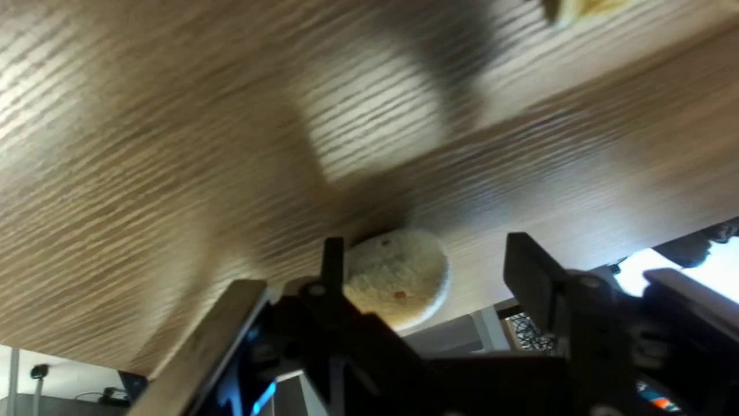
what is distance between pixel [429, 222] and pixel [701, 80]
Give it in mm.
103 mm
is pixel [36, 234] closer than 260 mm to the camera
yes
From pixel [119, 36], how far is pixel [36, 234]? Give it in mm.
83 mm
Compute the norm of the vector from pixel [91, 151] to pixel [325, 80]. Give it in mm.
66 mm
Could you estimate how far pixel [71, 87] is from the camera? Give it in mm.
99 mm
For this image, determine the depth of pixel [91, 151]. Give it in mm.
115 mm
